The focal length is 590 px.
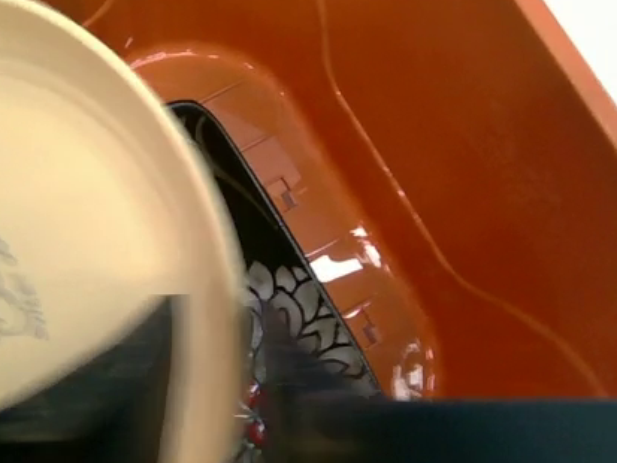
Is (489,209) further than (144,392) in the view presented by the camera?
Yes

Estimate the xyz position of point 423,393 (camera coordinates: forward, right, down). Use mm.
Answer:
(281, 53, 76)

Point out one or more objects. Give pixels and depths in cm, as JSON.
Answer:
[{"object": "black flowered plate", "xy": [298, 287], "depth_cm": 26.2}, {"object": "bin", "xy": [489, 151], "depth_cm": 20.3}]

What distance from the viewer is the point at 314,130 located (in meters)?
0.295

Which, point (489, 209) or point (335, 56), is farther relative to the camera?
point (335, 56)

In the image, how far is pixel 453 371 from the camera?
0.273 meters

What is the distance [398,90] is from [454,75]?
0.103ft

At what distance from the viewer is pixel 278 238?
0.261m

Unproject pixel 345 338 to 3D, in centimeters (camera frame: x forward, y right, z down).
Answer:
(26.1, 1.6, 4.7)

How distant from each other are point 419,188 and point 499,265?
4.5 centimetres

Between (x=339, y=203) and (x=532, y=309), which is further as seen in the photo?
(x=339, y=203)

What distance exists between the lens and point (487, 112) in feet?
0.637

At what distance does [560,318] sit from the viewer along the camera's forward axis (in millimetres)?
208

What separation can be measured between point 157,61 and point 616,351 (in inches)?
9.03

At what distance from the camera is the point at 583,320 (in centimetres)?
19.9

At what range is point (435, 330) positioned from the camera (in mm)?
282

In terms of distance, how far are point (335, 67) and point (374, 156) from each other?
1.62 inches

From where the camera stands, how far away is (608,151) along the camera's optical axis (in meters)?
0.166
